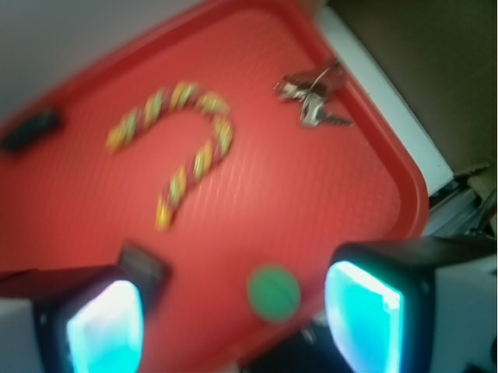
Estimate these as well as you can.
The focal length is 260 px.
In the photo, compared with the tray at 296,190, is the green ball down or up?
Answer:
down
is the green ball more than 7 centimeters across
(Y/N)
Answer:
N
